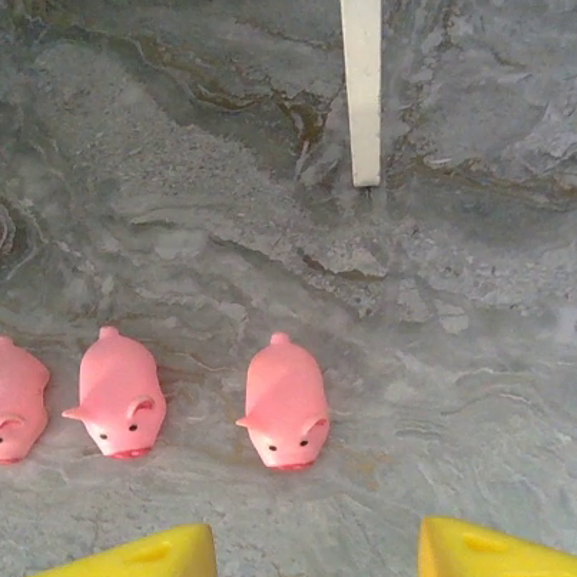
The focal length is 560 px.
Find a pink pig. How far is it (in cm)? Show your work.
Location: (285, 420)
Endpoints: (274, 466), (300, 346)
Apparent size = √((300 − 274)² + (466 − 346)²) = 123 px
Physical size ≈ 4.5 cm
Distance from the camera = focal length × physical size ÷ apparent size = 560 × 4.5 ÷ 123 = 20.5 cm
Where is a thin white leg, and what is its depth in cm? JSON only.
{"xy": [364, 149], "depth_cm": 22.6}
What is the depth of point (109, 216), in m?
0.263
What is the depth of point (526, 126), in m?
0.256
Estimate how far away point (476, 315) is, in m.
0.230
